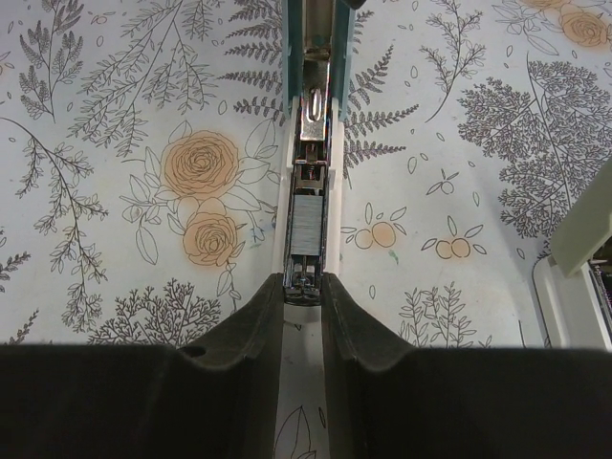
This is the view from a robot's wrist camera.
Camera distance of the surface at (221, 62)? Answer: 21.3 cm
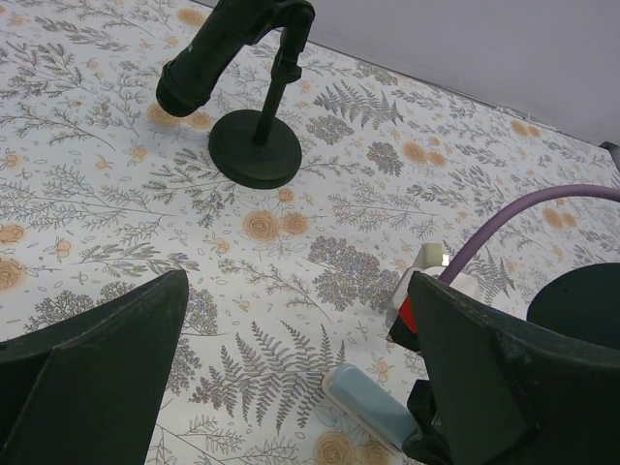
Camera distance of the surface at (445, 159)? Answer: 59.4 cm
